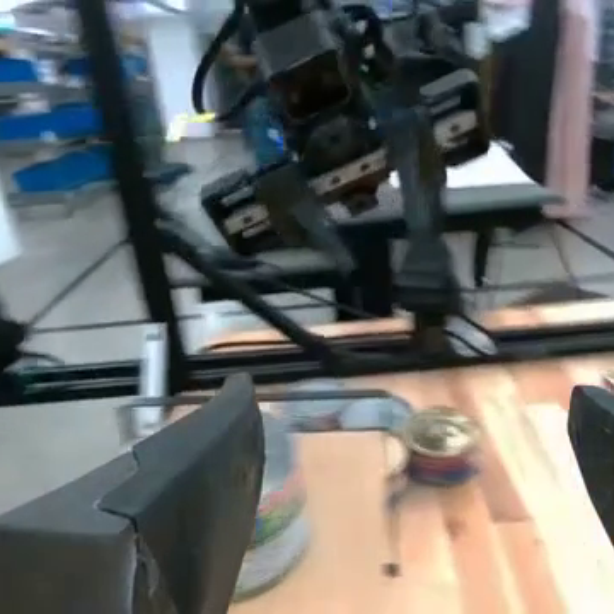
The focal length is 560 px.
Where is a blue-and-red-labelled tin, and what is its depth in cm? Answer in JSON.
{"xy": [442, 435], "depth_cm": 58.1}
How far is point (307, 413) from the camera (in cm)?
64.6
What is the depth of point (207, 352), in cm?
84.6
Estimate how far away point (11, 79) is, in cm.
453.5
